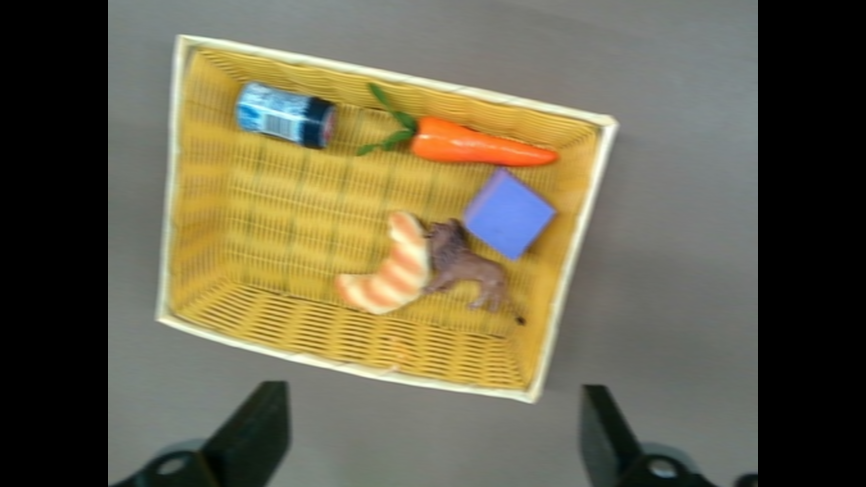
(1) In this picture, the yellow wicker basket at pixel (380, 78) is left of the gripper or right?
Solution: left
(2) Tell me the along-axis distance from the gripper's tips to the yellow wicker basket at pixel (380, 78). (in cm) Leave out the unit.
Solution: 28.8
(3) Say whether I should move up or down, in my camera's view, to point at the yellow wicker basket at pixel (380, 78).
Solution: up
